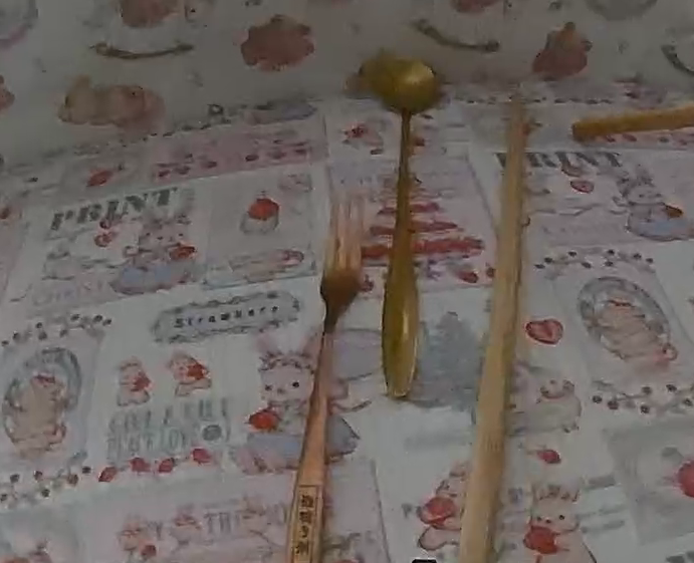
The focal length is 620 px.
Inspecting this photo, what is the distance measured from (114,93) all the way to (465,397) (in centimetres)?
19.9

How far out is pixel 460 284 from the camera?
0.18 meters

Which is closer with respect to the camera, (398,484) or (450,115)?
(398,484)

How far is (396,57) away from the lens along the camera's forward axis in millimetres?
260

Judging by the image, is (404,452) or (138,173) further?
(138,173)

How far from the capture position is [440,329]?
17.0cm

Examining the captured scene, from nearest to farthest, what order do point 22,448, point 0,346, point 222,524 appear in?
1. point 222,524
2. point 22,448
3. point 0,346

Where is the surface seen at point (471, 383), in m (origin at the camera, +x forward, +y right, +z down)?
(0.156, 0.032, 0.026)

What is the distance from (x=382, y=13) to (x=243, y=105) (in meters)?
0.07

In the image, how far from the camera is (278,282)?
7.41 inches

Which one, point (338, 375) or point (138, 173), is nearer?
point (338, 375)

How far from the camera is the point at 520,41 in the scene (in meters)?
0.26

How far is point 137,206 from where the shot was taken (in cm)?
22.6

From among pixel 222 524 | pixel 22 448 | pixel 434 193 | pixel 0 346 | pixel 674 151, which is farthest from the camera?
pixel 674 151

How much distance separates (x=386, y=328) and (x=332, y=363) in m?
0.02

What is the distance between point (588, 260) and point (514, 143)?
0.07m

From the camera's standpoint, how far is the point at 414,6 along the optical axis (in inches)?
9.60

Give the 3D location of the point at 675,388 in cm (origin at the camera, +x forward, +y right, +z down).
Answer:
(15.0, 9.0, 2.7)

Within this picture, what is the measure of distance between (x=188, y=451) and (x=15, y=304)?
0.10 m

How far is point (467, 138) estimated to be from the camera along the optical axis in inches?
9.54

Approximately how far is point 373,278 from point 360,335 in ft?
0.08

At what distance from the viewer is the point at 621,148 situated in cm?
23.8

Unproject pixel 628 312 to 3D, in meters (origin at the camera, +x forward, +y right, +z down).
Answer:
(0.171, 0.083, 0.007)
